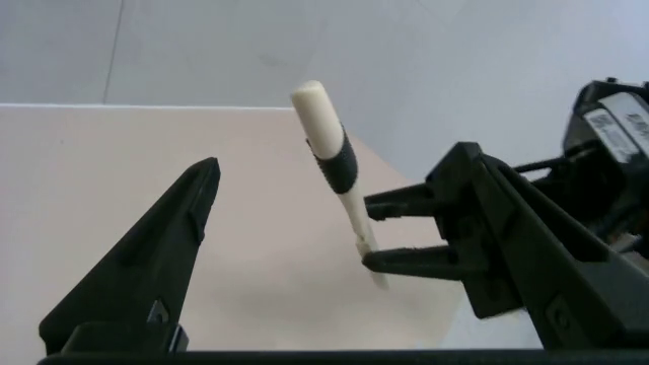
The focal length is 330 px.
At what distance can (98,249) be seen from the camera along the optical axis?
13.84 inches

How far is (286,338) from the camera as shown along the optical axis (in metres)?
0.374
